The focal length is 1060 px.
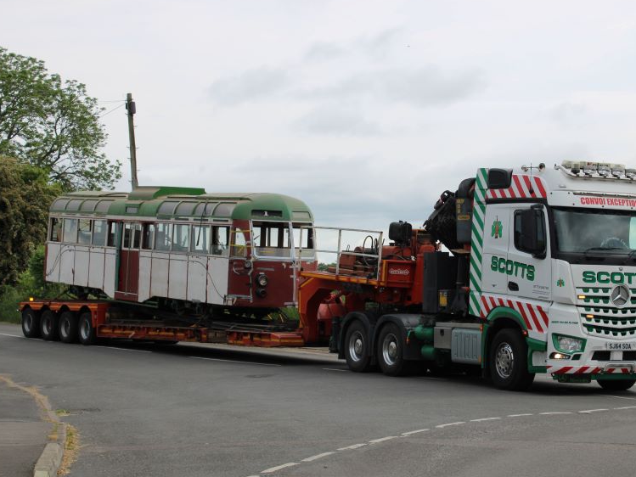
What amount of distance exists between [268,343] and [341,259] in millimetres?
2690

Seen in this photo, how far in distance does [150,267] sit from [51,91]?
124 feet

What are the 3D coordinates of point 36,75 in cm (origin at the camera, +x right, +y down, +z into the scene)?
(-1640, -952, 6234)

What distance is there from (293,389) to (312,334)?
4.99 metres

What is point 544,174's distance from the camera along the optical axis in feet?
57.2

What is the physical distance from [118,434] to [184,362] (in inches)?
437

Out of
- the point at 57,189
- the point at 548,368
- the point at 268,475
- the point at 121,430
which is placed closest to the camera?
the point at 268,475

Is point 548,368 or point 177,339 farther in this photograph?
point 177,339

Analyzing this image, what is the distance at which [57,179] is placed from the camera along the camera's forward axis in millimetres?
62529

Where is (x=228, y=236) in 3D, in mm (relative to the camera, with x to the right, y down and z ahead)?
(-2090, -49, 24983)

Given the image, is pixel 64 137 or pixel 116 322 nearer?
pixel 116 322

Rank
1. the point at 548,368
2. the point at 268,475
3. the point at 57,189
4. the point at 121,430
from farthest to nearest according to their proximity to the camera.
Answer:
the point at 57,189 → the point at 548,368 → the point at 121,430 → the point at 268,475

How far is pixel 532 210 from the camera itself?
675 inches

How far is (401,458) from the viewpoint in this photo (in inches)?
422

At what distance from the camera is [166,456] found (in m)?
11.3

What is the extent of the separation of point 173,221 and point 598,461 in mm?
17930

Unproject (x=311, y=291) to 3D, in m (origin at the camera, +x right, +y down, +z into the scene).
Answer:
(-0.14, 1.14, 22.84)

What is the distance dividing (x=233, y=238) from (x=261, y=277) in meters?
1.13

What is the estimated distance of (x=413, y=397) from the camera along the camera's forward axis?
651 inches

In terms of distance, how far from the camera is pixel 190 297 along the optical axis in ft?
85.2

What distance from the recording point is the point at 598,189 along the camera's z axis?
1733 centimetres

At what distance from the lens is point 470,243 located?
62.2ft

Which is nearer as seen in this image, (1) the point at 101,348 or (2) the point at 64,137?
(1) the point at 101,348
